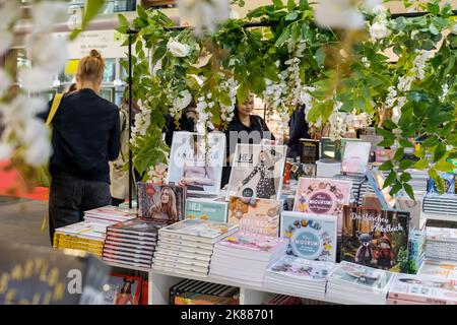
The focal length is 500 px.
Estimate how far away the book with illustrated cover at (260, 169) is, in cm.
258.2
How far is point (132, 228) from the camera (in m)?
2.367
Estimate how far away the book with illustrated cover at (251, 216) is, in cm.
237.9
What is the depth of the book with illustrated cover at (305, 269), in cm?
209.8
